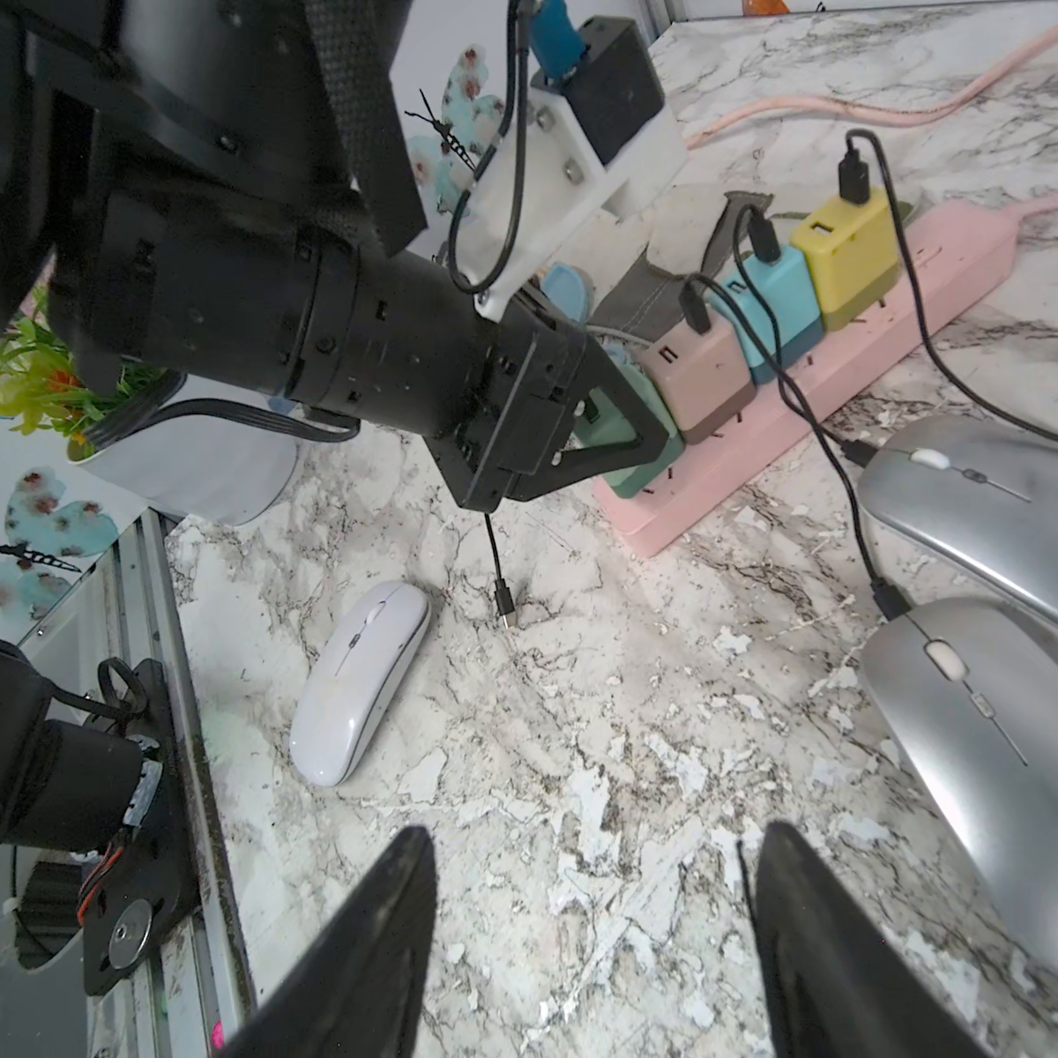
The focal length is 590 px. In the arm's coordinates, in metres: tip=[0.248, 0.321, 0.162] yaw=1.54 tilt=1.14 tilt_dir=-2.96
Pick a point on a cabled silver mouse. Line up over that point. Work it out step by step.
Cabled silver mouse: at (1029, 788)
Where the gripper would land: (764, 935)
Offset right in the image ≈ 0.090 m
Offset up in the image ≈ 0.033 m
Image right, in the arm's axes = (cos(yaw), sin(yaw)) = (cos(1.54), sin(1.54)) = (0.031, 1.000)
Image up, in the arm's axes = (-sin(yaw), cos(yaw)) = (-1.000, 0.031)
Move = offset right · image right + offset up · image up = 0.090 · (0.031, 1.000) + 0.033 · (-1.000, 0.031) = (-0.030, 0.091) m
New position = tip + move = (0.248, 0.321) + (-0.030, 0.091) = (0.218, 0.412) m
Distance to move = √((-0.030)² + 0.091²) = 0.096 m
Lined up already (within 0.02 m)? 0.096 ≥ 0.02, so no
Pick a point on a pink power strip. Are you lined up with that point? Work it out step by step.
Pink power strip: at (956, 247)
Where the gripper would land: (764, 935)
Offset right in the image ≈ 0.140 m
Offset up in the image ≈ 0.252 m
Image right, in the arm's axes = (cos(yaw), sin(yaw)) = (cos(1.54), sin(1.54)) = (0.031, 1.000)
Image up, in the arm's axes = (-sin(yaw), cos(yaw)) = (-1.000, 0.031)
Move = offset right · image right + offset up · image up = 0.140 · (0.031, 1.000) + 0.252 · (-1.000, 0.031) = (-0.248, 0.148) m
New position = tip + move = (0.248, 0.321) + (-0.248, 0.148) = (0.000, 0.469) m
Distance to move = √((-0.248)² + 0.148²) = 0.289 m
Lined up (within 0.02 m)? 0.289 ≥ 0.02, so no
